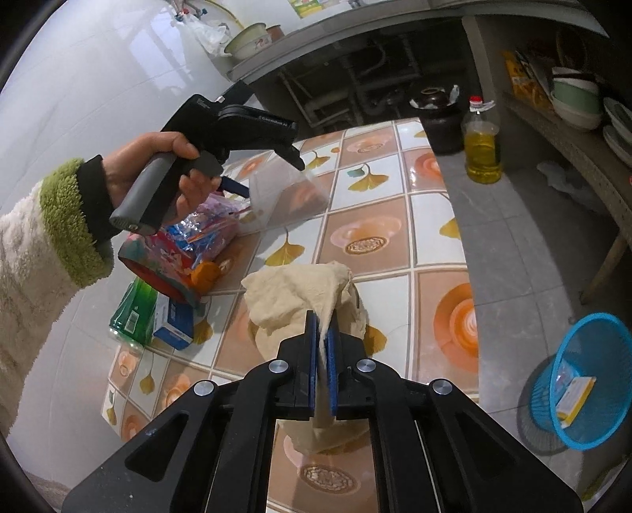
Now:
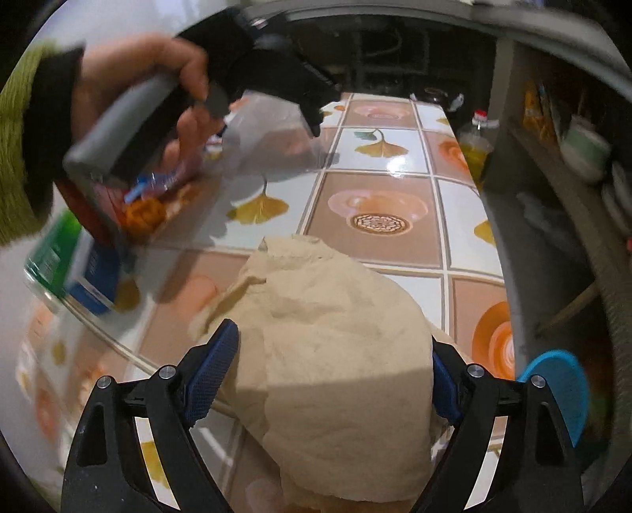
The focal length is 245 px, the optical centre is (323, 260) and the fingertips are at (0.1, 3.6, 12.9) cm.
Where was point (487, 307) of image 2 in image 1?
[447, 291]
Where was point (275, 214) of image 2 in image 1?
[295, 256]
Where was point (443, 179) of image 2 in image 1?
[415, 194]
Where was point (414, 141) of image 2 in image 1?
[394, 166]
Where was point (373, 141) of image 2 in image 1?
[361, 176]
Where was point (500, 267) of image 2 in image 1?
[463, 255]
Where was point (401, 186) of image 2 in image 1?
[382, 210]
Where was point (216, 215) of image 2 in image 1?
[257, 264]
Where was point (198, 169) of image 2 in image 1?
[237, 232]
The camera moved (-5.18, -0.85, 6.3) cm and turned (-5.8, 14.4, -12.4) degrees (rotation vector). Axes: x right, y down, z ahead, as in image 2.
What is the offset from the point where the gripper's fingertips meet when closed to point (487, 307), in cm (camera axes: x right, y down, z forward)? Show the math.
Match in image 1: (447, 291)
Lens distortion: too large to triangulate
Estimated depth ≈ 11.7 cm
Right of the camera ≈ 9.5 cm
Down from the camera ≈ 2.7 cm
Offset = (right, down, depth) - fingertips = (9.5, 2.7, 11.7) - (0.1, 3.6, 12.9) = (9.4, -0.9, -1.2) cm
Would closing now pinch that exact spot? no
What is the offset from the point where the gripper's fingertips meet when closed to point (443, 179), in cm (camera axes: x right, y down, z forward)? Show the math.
Match in image 1: (415, 194)
Lens distortion: too large to triangulate
Estimated depth ≈ 18.5 cm
Right of the camera ≈ 10.4 cm
Down from the camera ≈ -7.0 cm
Offset = (right, down, depth) - fingertips = (10.4, -7.0, 18.5) - (0.1, 3.6, 12.9) = (10.3, -10.6, 5.6) cm
Would closing now pinch that exact spot? no
